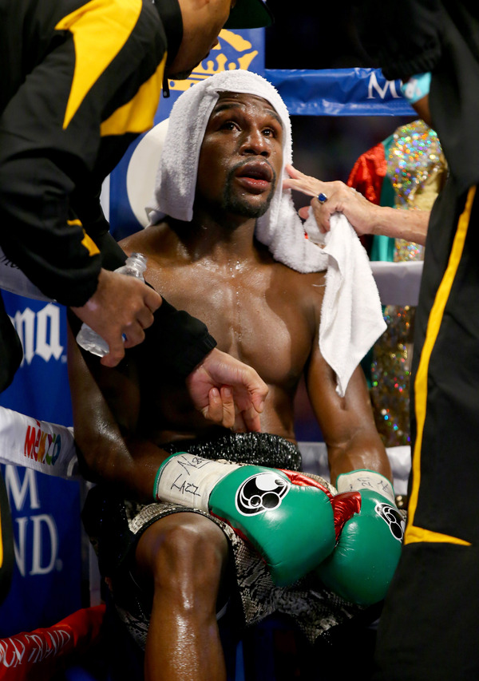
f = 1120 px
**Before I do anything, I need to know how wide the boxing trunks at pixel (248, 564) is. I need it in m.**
about 0.45 metres

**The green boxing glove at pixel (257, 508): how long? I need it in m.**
about 0.27 metres

